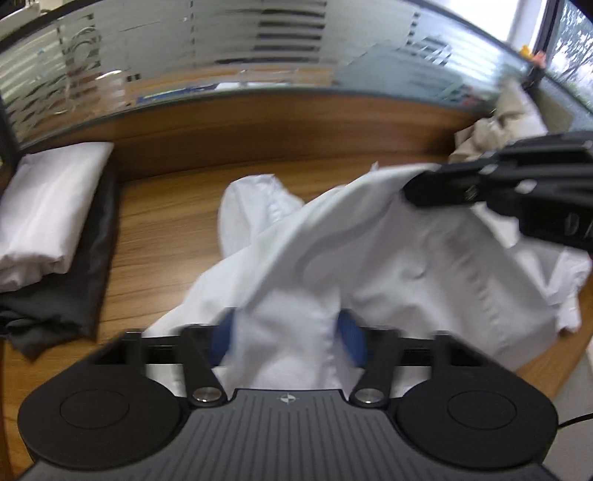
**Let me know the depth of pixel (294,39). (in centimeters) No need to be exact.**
about 36cm

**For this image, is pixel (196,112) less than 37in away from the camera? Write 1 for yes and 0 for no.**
1

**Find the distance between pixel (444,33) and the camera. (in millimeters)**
about 371mm

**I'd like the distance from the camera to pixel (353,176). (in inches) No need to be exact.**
about 20in

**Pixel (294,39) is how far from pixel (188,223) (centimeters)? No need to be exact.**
about 34cm

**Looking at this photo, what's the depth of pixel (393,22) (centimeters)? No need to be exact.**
about 35cm

